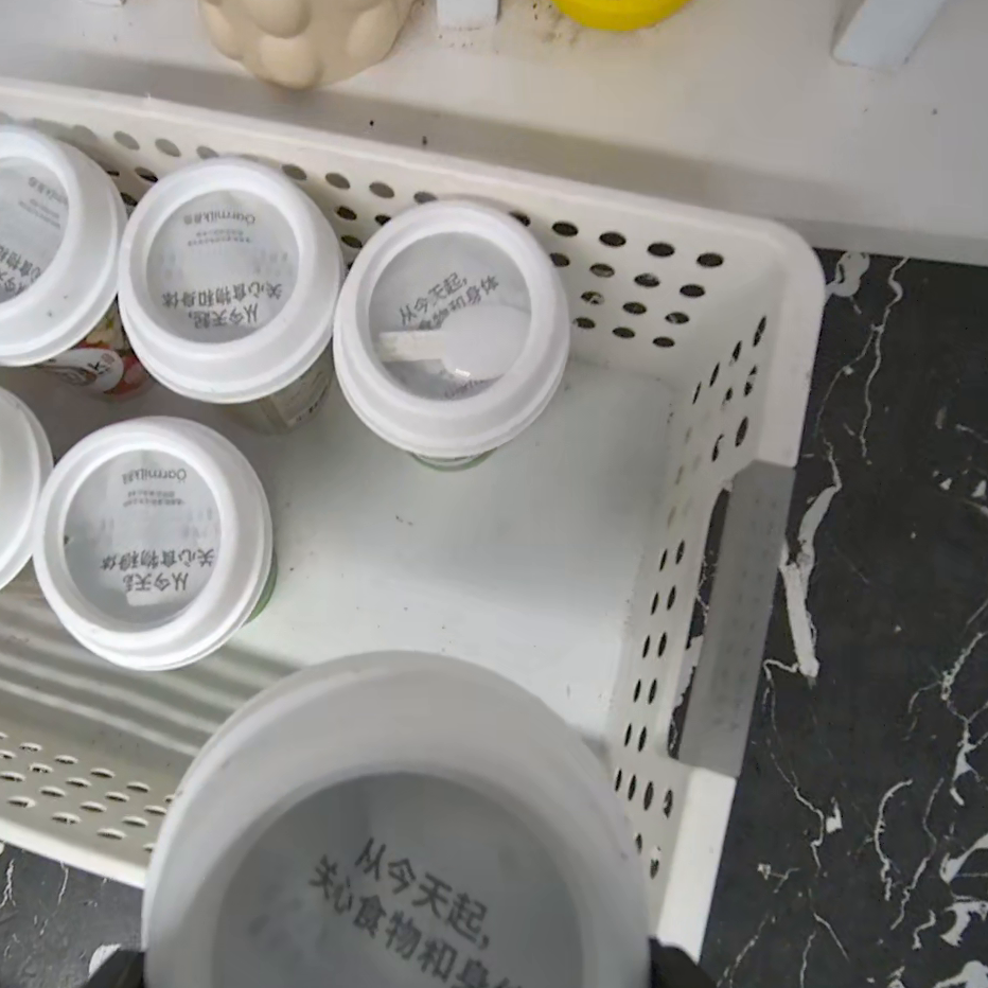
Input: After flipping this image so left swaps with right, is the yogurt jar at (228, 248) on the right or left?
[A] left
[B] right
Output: B
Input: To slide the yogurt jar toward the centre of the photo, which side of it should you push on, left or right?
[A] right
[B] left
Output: B
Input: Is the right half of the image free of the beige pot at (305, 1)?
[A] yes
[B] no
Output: A
